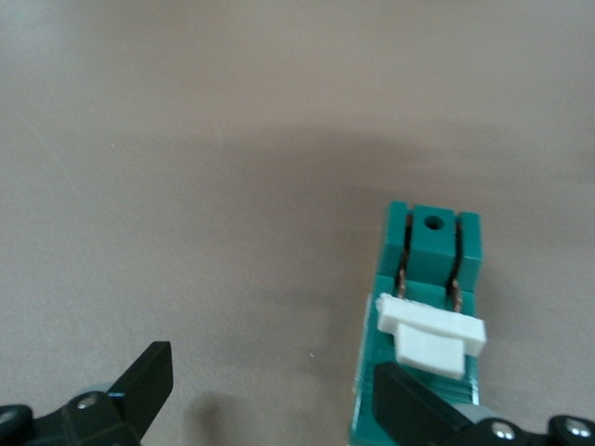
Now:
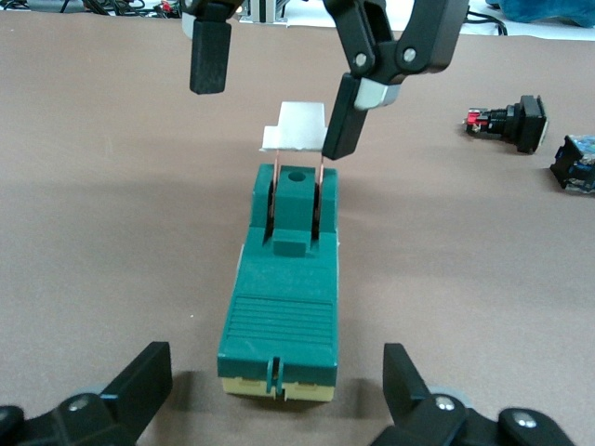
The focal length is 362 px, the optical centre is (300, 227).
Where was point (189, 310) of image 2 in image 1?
[307, 348]
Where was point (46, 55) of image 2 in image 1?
[152, 24]
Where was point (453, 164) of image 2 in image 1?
out of view
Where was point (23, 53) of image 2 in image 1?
[133, 23]
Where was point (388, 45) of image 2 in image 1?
moved
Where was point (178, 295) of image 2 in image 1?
[296, 329]
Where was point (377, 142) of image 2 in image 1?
[506, 146]
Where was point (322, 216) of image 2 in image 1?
[460, 274]
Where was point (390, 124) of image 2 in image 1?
[523, 121]
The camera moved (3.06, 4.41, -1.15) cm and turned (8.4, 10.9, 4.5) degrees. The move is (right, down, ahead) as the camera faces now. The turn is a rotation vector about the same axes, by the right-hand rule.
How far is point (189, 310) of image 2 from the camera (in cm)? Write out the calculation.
Same point in image 1: (307, 348)
Lens distortion: small
With the camera's turn undone = (307, 348) rotated by (-8.4, -10.9, -4.5) degrees = (248, 414)
Shift in y = 414 - 310 = 104 px
Pixels from centre = 414 - 227 = 187 px
Depth = (focal length * move down - pixels from centre * move ahead) / shift = (362 * 4.41 - 187 * (-1.15)) / 104 = (1596.42 - (-215.05)) / 104 = 1811.47 / 104 = 17.4 cm
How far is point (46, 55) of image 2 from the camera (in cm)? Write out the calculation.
Same point in image 1: (152, 24)
Lens distortion: small
With the camera's turn undone = (152, 24) rotated by (-8.4, -10.9, -4.5) degrees = (63, 87)
Shift in y = 87 - 55 = 32 px
Pixels from centre = 87 - 227 = -140 px
Depth = (focal length * move down - pixels from centre * move ahead) / shift = (362 * 4.41 - (-140) * (-1.15)) / 32 = (1596.42 - 161) / 32 = 1435.42 / 32 = 44.9 cm
